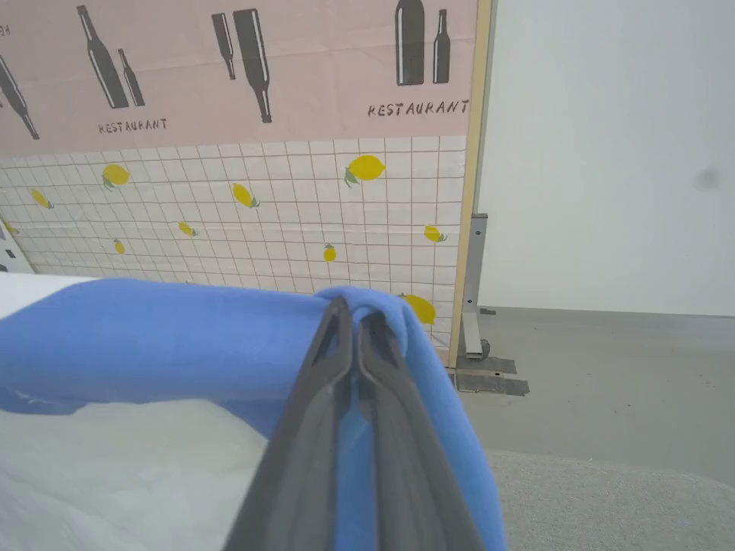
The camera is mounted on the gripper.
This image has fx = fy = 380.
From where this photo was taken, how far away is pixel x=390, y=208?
74.2 cm
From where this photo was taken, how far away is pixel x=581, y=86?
72.8 cm
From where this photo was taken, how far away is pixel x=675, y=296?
95.0 cm
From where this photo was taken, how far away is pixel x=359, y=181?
72.1 cm
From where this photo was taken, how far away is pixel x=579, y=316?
102.5 cm
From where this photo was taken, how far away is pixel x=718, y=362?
95.4 cm
